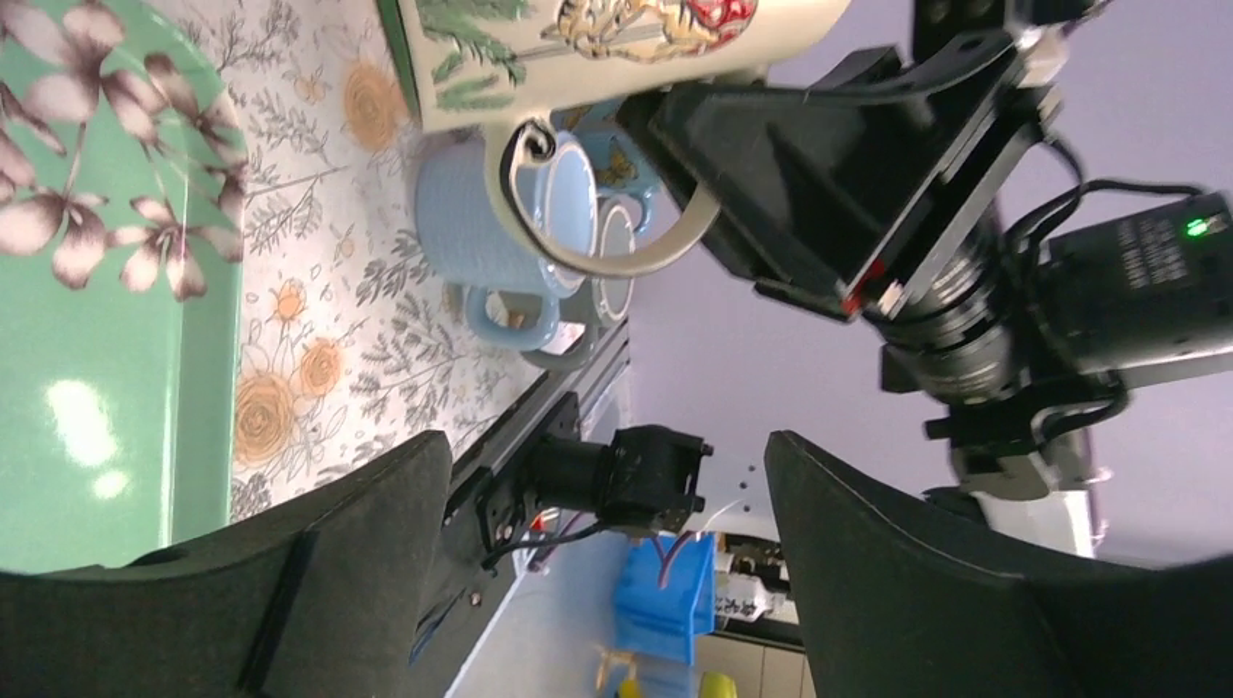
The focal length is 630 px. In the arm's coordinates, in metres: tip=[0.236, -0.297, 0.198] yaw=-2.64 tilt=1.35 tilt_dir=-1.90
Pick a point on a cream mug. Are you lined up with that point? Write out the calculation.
Cream mug: at (502, 61)
Going straight down, the gripper lands at: (68, 386)
Error right in the image ≈ -0.005 m (measured in the arm's xy plane; from this camera angle, the point appears right of the landing spot)
Error up in the image ≈ 0.085 m
Image right, in the arm's axes = (cos(yaw), sin(yaw)) = (cos(-2.64), sin(-2.64)) = (-0.877, -0.481)
Image up, in the arm's axes = (-sin(yaw), cos(yaw)) = (0.481, -0.877)
Move = error right · image right + error up · image up = -0.005 · (-0.877, -0.481) + 0.085 · (0.481, -0.877) = (0.045, -0.072) m
Target = tip + move = (0.236, -0.297) + (0.045, -0.072) = (0.281, -0.369) m
Distance to move = √(0.045² + (-0.072)²) = 0.085 m
Lined up (within 0.02 m)? 0.085 ≥ 0.02, so no
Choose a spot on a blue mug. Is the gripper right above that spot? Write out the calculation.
Blue mug: at (477, 258)
Going straight down, the gripper lands at: (68, 386)
Error right in the image ≈ 0.203 m
Error up in the image ≈ 0.042 m
Image right, in the arm's axes = (cos(yaw), sin(yaw)) = (cos(-2.64), sin(-2.64)) = (-0.877, -0.481)
Image up, in the arm's axes = (-sin(yaw), cos(yaw)) = (0.481, -0.877)
Move = error right · image right + error up · image up = 0.203 · (-0.877, -0.481) + 0.042 · (0.481, -0.877) = (-0.158, -0.134) m
Target = tip + move = (0.236, -0.297) + (-0.158, -0.134) = (0.078, -0.431) m
Distance to move = √((-0.158)² + (-0.134)²) = 0.207 m
Lined up (within 0.02 m)? 0.207 ≥ 0.02, so no
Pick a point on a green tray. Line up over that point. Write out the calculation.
Green tray: at (121, 214)
Going straight down, the gripper lands at: (68, 386)
Error right in the image ≈ 0.022 m
Error up in the image ≈ 0.056 m
Image right, in the arm's axes = (cos(yaw), sin(yaw)) = (cos(-2.64), sin(-2.64)) = (-0.877, -0.481)
Image up, in the arm's axes = (-sin(yaw), cos(yaw)) = (0.481, -0.877)
Move = error right · image right + error up · image up = 0.022 · (-0.877, -0.481) + 0.056 · (0.481, -0.877) = (0.008, -0.060) m
Target = tip + move = (0.236, -0.297) + (0.008, -0.060) = (0.244, -0.357) m
Distance to move = √(0.008² + (-0.060)²) = 0.061 m
Lined up to begin with (within 0.02 m)? 0.061 ≥ 0.02, so no
